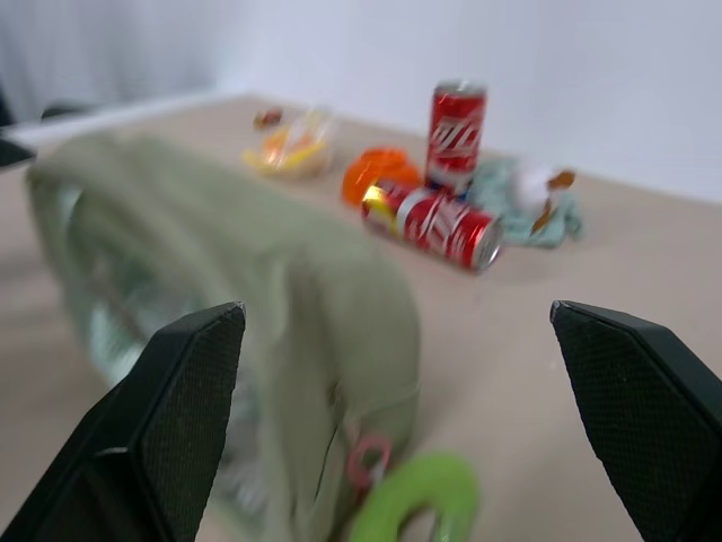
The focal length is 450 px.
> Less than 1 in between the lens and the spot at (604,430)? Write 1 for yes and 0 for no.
0
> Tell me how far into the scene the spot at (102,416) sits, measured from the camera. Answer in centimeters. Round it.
6 cm.
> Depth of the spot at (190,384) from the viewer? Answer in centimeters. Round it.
7 cm.
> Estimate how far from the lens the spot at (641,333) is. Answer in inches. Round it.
3 in.
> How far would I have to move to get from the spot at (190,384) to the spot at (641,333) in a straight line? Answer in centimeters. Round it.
8 cm.
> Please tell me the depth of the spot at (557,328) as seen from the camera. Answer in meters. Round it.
0.10 m.
